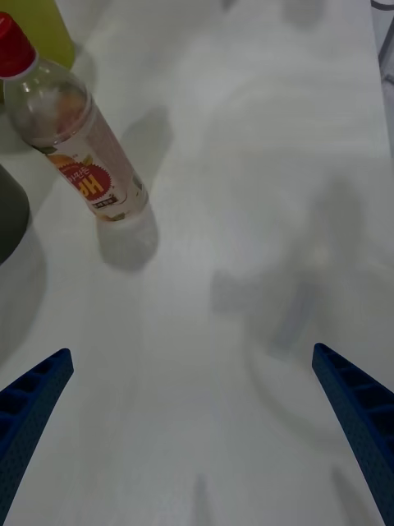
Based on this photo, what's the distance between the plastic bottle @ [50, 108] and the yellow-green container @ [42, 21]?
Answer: Close to 288 mm.
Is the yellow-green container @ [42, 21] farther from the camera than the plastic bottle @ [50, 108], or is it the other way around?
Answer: The yellow-green container, it's more distant.
